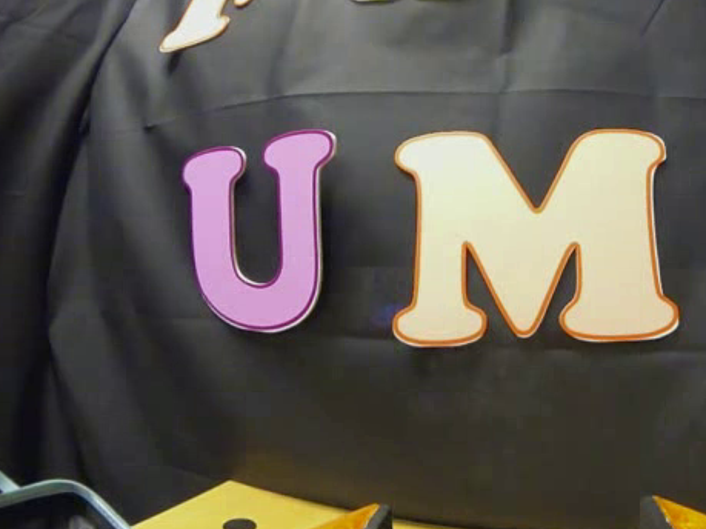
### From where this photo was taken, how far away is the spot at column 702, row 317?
Approximately 48.8 cm.

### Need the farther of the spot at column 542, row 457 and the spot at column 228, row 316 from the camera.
The spot at column 228, row 316.

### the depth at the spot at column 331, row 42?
Approximately 75.4 cm.

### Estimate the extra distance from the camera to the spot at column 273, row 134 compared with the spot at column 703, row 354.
Approximately 27.9 cm.

